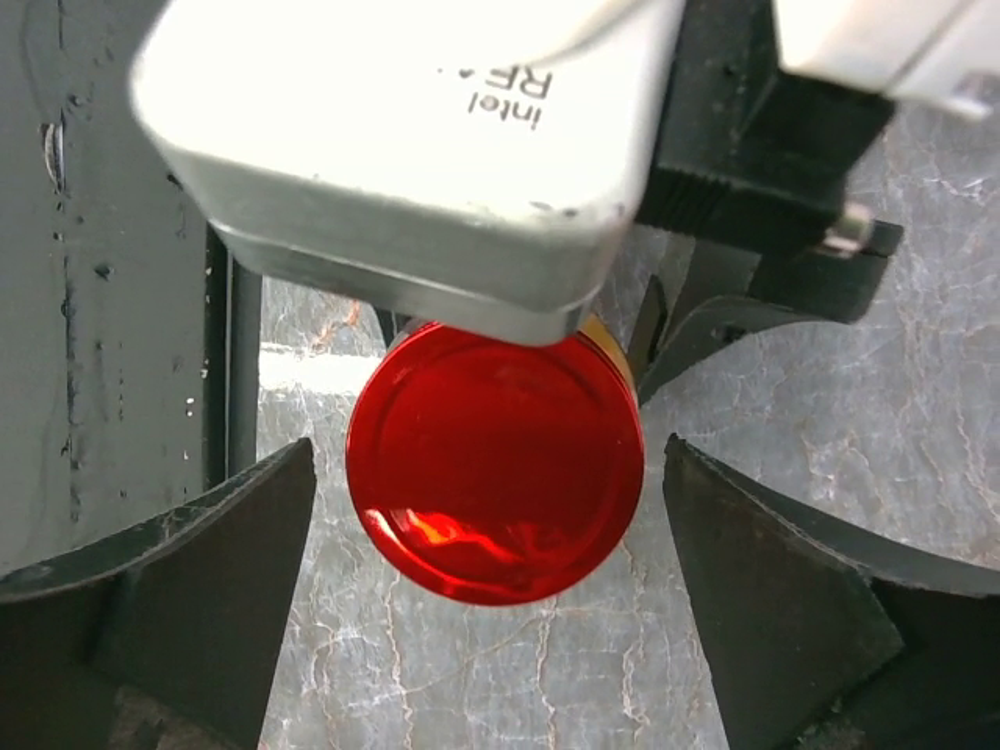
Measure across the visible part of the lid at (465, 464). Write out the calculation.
Actual span ≈ 6.2 cm
Endpoints: (347, 470), (644, 455)
Span in the image = √((644 - 347)² + (470 - 455)²) = 297 px
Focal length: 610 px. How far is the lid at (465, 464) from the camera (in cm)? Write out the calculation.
Distance from the camera = focal length × actual span / span in the image = 610 × 6.2 / 297 = 12.7 cm
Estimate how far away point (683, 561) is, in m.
0.14
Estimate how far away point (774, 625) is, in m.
0.09
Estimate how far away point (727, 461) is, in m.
0.26
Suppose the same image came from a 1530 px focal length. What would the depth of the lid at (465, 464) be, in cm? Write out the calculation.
Distance from the camera = focal length × actual span / span in the image = 1530 × 6.2 / 297 = 31.9 cm
